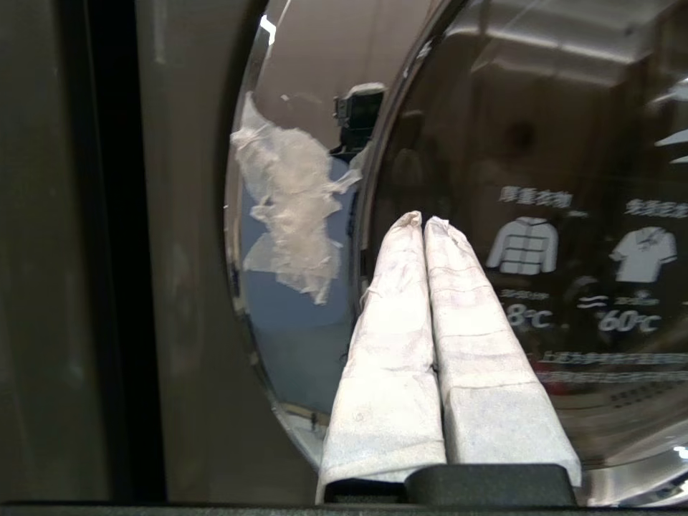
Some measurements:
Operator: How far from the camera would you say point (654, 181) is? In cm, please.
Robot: 21.0cm
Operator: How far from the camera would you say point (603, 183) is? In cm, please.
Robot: 21.1cm
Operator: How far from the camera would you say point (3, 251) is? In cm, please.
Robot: 31.8cm
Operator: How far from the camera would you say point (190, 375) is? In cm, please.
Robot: 33.6cm
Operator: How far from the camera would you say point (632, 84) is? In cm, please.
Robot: 19.3cm
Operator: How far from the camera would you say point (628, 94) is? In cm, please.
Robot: 19.4cm
